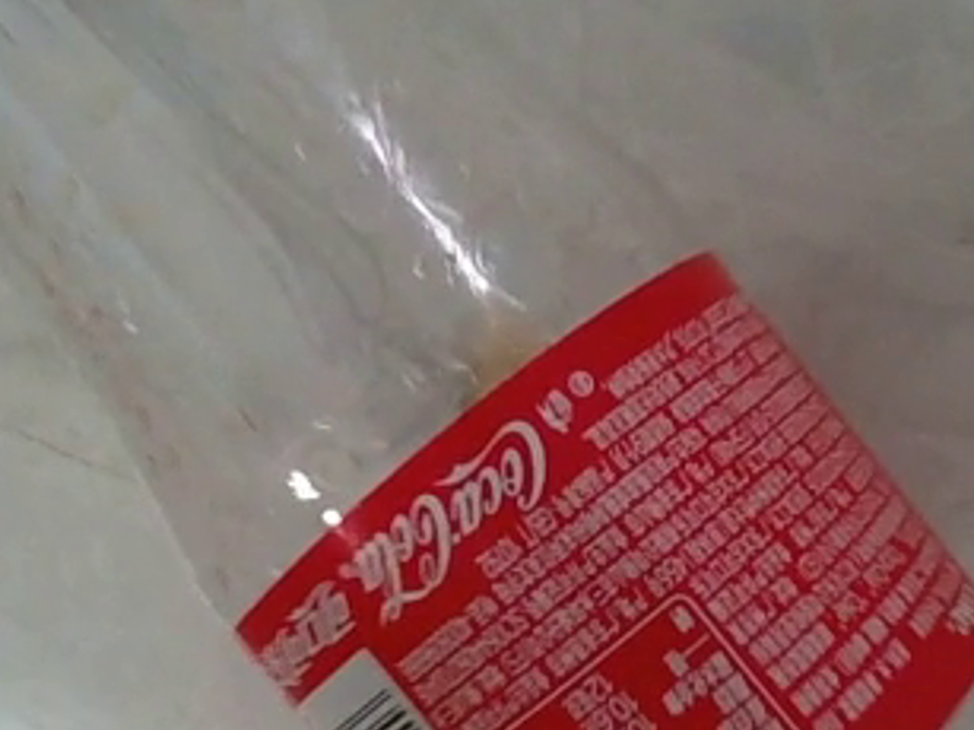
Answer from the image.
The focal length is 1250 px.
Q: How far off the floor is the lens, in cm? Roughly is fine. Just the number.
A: 16
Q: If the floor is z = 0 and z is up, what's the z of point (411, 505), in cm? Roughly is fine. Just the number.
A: 6
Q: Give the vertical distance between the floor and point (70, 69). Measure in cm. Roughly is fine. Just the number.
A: 0
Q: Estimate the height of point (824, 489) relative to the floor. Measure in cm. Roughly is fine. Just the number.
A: 5
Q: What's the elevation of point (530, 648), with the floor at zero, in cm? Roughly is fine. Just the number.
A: 6
